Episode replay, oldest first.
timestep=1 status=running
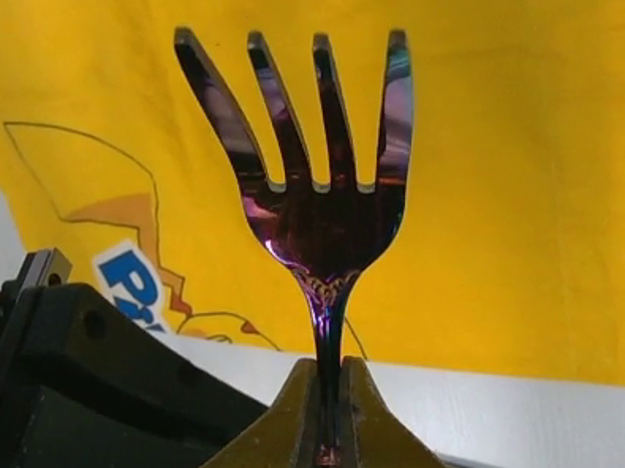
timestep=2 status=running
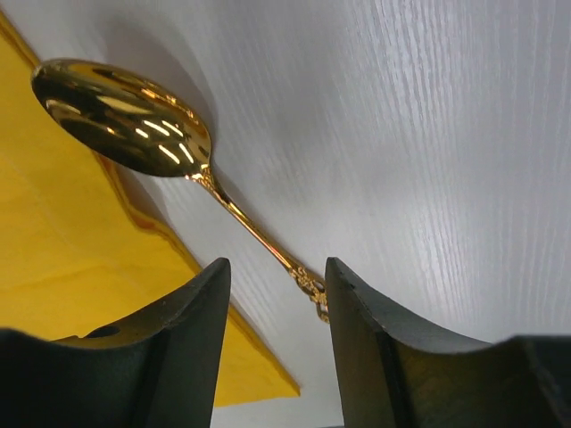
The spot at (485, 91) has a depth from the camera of 13.1 centimeters.
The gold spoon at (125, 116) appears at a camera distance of 11.7 centimeters.
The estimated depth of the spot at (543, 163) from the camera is 14.9 centimeters.
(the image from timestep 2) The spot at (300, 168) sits 15.5 centimeters from the camera.
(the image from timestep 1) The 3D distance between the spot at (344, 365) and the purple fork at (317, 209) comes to 3.4 centimeters.
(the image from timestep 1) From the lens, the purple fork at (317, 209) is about 12.5 centimeters away.
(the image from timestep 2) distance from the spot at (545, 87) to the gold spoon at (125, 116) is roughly 15.3 centimeters
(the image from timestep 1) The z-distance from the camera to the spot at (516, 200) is 32.0 centimeters.
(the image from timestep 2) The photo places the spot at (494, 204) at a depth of 16.4 centimeters.
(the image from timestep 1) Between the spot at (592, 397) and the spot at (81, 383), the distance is 29.4 centimeters.
